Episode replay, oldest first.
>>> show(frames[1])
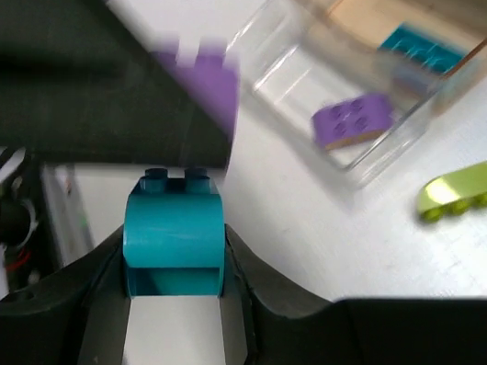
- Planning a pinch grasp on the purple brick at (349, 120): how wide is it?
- The real-world width of the purple brick at (349, 120) is close to 1.4 in.
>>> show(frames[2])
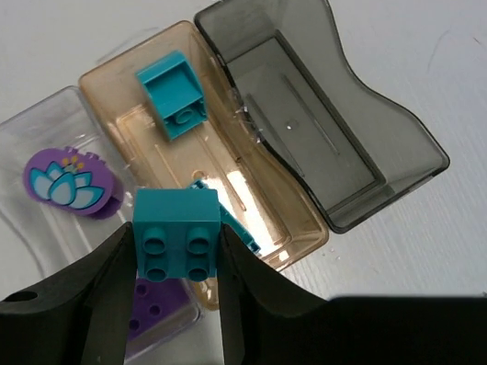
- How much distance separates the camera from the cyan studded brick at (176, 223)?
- The cyan studded brick at (176, 223) is at a depth of 5.0 in.
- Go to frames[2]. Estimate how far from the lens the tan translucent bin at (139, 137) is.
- The camera is separated from the tan translucent bin at (139, 137) by 11.0 in.
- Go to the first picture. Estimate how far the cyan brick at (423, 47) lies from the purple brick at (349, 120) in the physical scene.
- The actual distance between the purple brick at (349, 120) and the cyan brick at (423, 47) is close to 3.0 in.
